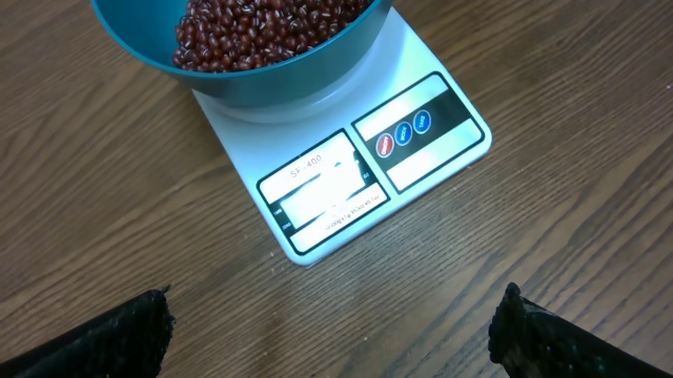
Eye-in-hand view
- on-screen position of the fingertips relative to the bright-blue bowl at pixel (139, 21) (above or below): below
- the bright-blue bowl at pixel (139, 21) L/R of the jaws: left
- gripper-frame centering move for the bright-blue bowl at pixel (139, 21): left by 11.1 cm, up by 7.4 cm
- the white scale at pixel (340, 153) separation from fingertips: 13.6 cm
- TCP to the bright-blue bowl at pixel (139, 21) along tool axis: 14.1 cm
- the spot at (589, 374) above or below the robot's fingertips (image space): below
